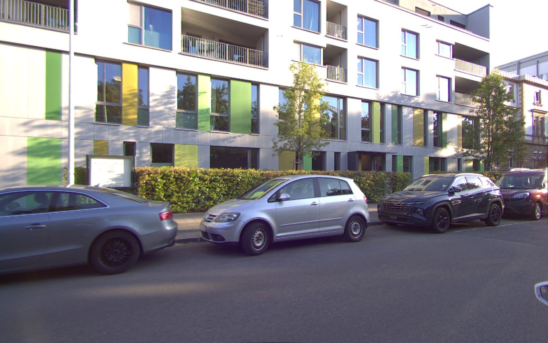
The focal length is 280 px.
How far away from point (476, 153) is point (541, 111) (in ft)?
53.8

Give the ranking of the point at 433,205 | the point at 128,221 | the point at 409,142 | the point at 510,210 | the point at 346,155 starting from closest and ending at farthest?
the point at 128,221, the point at 433,205, the point at 510,210, the point at 346,155, the point at 409,142

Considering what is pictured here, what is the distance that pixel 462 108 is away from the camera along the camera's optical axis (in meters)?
25.3

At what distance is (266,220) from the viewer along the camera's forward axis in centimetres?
563

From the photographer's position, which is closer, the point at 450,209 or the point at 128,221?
the point at 128,221

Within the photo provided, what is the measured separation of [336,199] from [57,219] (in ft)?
16.9

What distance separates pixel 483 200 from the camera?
28.6 ft

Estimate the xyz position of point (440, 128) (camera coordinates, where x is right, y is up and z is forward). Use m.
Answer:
(14.04, 3.68, 24.01)

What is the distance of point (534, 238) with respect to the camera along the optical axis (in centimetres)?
666

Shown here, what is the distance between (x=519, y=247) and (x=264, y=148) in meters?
12.7

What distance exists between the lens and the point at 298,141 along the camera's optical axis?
49.0ft

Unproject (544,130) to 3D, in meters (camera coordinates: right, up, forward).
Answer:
(33.01, 5.08, 34.58)

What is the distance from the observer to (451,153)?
2465 cm

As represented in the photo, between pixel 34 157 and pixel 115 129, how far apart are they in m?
3.31

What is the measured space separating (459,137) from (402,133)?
6.54m

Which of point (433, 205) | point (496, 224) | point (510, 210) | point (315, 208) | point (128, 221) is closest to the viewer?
point (128, 221)

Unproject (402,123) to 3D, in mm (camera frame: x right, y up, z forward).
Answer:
(9940, 3750, 22032)

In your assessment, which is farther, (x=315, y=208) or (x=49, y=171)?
(x=49, y=171)

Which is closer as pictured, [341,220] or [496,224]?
[341,220]

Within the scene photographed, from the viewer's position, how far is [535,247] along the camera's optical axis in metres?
5.83

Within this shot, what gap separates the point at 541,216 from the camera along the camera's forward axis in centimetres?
1044

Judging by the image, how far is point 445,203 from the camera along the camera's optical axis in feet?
26.1

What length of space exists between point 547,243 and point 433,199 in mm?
2382
